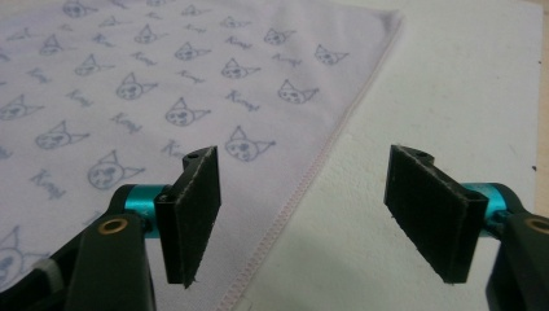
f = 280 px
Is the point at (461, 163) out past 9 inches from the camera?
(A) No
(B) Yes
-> (A) No
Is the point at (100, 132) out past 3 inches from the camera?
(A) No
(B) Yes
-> (B) Yes
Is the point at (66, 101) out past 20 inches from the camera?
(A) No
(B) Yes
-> (A) No
